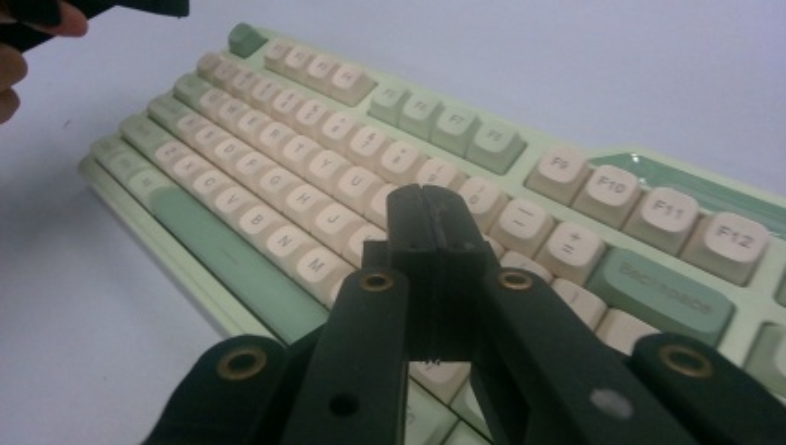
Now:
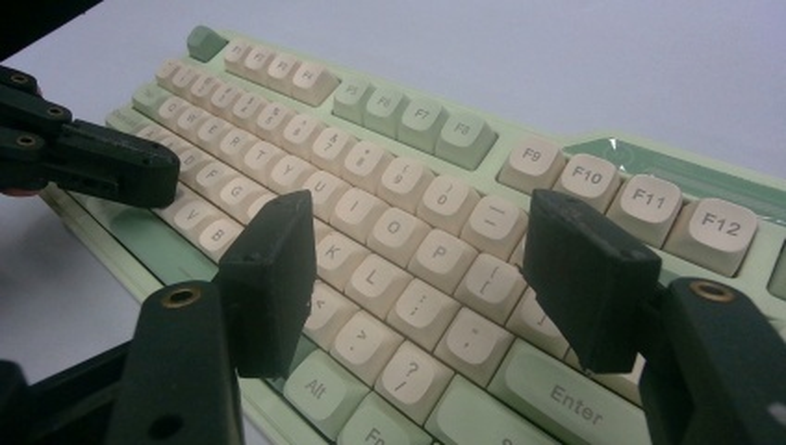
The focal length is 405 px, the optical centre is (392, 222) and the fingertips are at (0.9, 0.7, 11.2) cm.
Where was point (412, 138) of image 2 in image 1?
[445, 141]
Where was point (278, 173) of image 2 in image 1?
[316, 166]
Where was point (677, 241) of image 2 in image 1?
[692, 250]
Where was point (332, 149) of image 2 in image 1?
[369, 147]
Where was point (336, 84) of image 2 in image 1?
[373, 86]
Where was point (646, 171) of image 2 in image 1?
[665, 185]
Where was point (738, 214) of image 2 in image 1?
[751, 228]
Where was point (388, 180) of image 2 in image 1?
[422, 179]
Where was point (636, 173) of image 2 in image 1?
[656, 186]
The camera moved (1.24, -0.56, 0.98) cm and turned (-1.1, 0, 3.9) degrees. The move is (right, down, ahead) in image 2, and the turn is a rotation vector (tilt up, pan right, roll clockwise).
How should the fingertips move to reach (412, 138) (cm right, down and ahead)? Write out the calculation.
Match in image 1: (445, 141)
Lens distortion: small
Without the rotation = (445, 141) rotated by (1.1, 0, -3.9) degrees = (439, 129)
Shift in x = 439 - 412 = 27 px
Pixels from centre = 439 - 392 = 47 px
Depth = (focal length * move right - pixels from centre * move ahead) / shift = (405 * 1.24 - 47 * 0.98) / 27 = (502.2 - 46.06) / 27 = 456.14 / 27 = 16.9 cm
Right of the camera = (x - centre x) * depth / focal length = (412 - 392) * 16.9 / 405 = 0.8 cm
Down from the camera = (y - centre y) * depth / focal length = (138 - 222) * 16.9 / 405 = -3.5 cm
Offset = (right, down, depth) - fingertips = (0.8, -3.5, 16.9) - (0.9, 0.7, 11.2) = (-0.1, -4.2, 5.7) cm
Would closing now pinch that exact spot? no
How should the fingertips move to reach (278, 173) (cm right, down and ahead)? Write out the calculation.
Match in image 1: (316, 166)
Lens distortion: small
Without the rotation = (316, 166) rotated by (1.1, 0, -3.9) degrees = (312, 163)
Shift in x = 312 - 278 = 34 px
Pixels from centre = 312 - 392 = -80 px
Depth = (focal length * move right - pixels from centre * move ahead) / shift = (405 * 1.24 - (-80) * 0.98) / 34 = (502.2 - (-78.4)) / 34 = 580.6 / 34 = 17.1 cm
Right of the camera = (x - centre x) * depth / focal length = (278 - 392) * 17.1 / 405 = -4.8 cm
Down from the camera = (y - centre y) * depth / focal length = (173 - 222) * 17.1 / 405 = -2.1 cm
Offset = (right, down, depth) - fingertips = (-4.8, -2.1, 17.1) - (0.9, 0.7, 11.2) = (-5.7, -2.8, 5.9) cm
Would closing now pinch that exact spot? no
